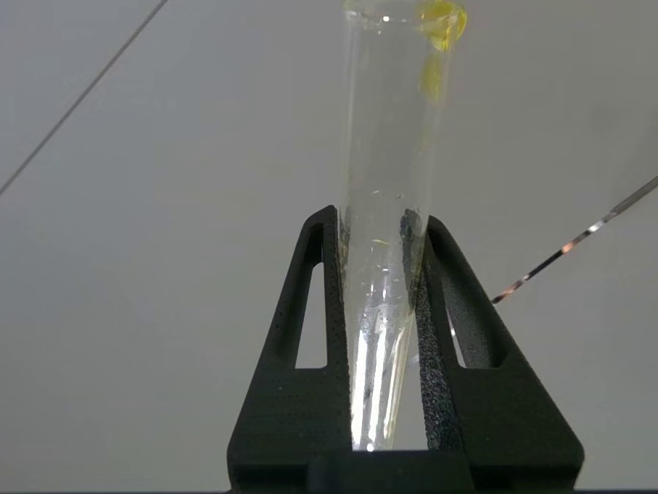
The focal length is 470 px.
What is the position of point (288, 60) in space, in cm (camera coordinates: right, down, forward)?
(-3.4, -16.0, 39.9)

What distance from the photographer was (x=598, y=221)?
303 millimetres

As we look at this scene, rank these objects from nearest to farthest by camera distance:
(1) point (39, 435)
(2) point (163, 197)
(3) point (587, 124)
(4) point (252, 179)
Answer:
1. (3) point (587, 124)
2. (4) point (252, 179)
3. (2) point (163, 197)
4. (1) point (39, 435)

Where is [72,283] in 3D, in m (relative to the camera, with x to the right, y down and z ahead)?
(-0.264, 0.038, 0.485)

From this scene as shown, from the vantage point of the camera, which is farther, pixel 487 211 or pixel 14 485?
pixel 14 485

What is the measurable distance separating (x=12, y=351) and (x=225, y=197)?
1.041 ft

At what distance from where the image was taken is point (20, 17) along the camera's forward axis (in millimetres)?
518

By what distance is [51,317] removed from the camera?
495 millimetres

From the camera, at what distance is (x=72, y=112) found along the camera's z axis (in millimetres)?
492

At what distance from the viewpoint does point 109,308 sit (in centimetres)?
46.6

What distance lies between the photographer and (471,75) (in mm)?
338

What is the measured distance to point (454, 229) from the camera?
339mm

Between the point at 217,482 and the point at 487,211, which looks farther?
the point at 217,482

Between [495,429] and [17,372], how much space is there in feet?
1.925

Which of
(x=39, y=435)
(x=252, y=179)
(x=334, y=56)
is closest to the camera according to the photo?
(x=334, y=56)

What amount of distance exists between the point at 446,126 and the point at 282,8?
18.3 centimetres

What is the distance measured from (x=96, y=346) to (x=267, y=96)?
29.8 centimetres

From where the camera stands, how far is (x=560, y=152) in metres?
0.313

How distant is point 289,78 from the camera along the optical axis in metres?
0.398

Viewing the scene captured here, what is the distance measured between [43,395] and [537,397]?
0.555 meters

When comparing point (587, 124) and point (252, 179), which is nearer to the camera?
point (587, 124)

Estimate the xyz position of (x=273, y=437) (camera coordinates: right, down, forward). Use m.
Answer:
(-0.008, 0.029, 0.071)

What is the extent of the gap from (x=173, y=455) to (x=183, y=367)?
0.273ft
